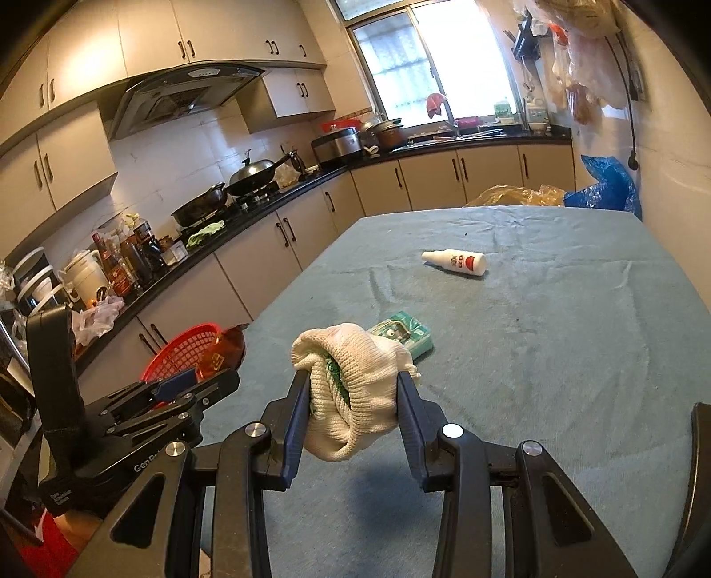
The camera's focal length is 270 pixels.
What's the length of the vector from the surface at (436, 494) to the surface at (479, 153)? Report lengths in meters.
1.610 meters.

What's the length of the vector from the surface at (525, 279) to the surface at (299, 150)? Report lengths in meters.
2.126 meters.

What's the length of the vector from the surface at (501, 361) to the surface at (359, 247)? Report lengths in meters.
0.372 meters.

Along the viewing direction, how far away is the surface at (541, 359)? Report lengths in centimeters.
20.1 centimeters.

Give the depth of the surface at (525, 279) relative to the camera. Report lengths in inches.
11.6 inches.

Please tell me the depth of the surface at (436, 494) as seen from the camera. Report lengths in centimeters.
14.7 centimeters.

